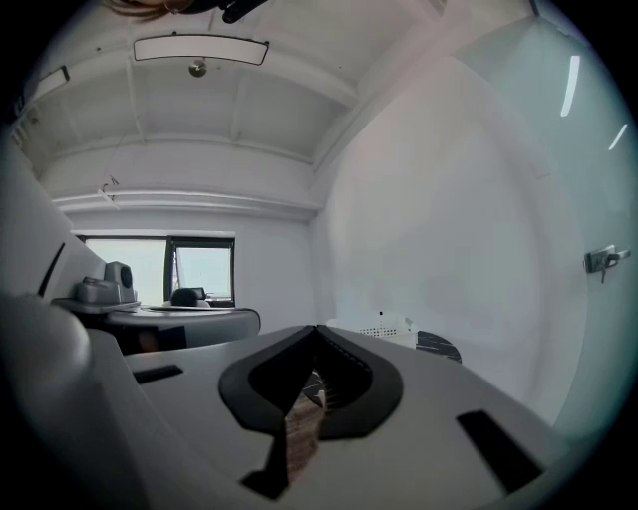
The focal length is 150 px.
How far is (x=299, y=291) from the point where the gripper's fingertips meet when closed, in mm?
1959

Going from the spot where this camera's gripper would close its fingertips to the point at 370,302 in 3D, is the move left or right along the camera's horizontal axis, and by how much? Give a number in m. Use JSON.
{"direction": "right", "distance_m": 0.307}

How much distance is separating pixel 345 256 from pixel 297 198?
34.58 inches

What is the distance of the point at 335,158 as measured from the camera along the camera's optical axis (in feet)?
5.398

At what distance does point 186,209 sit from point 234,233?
2.224ft

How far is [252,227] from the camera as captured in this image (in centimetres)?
186.6

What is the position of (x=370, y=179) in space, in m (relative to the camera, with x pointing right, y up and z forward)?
(0.445, 0.644, 1.200)

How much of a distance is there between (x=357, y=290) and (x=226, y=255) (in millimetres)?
1748

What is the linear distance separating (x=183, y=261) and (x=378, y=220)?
7.759 feet

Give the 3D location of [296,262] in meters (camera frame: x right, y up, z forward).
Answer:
(-0.313, -0.123, 2.055)

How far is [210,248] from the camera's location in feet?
5.923

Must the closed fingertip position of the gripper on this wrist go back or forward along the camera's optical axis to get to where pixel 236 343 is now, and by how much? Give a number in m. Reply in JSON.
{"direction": "back", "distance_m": 0.034}

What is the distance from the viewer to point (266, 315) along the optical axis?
68.34 inches

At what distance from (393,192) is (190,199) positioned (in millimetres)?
1954

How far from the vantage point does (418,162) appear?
0.821m

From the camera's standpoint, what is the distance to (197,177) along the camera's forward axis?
5.020 ft

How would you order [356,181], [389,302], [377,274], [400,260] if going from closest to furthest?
[389,302] → [400,260] → [377,274] → [356,181]

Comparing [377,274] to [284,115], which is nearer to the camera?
[377,274]

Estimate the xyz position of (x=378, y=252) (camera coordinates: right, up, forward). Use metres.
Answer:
(0.472, 0.008, 1.159)

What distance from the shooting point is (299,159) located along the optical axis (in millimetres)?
2303

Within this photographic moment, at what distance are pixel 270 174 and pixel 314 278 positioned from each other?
1.645 meters

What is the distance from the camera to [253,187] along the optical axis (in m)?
1.860

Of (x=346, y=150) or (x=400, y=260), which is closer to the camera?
(x=400, y=260)

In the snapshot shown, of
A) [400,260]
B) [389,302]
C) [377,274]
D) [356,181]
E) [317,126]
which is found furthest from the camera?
[317,126]

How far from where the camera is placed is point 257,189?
1880 millimetres

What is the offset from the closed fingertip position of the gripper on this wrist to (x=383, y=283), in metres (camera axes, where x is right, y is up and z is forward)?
(0.371, -0.117, 0.704)

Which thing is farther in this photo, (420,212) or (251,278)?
(251,278)
